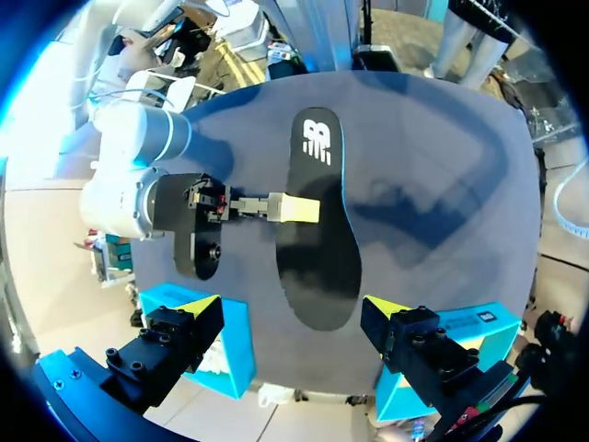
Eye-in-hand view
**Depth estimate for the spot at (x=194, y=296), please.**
520 millimetres

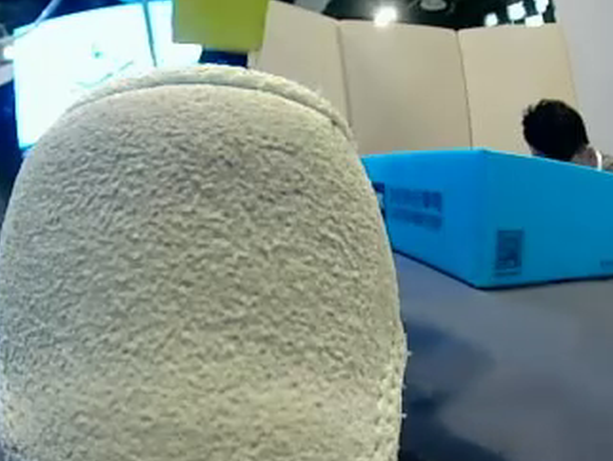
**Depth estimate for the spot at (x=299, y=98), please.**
73 millimetres

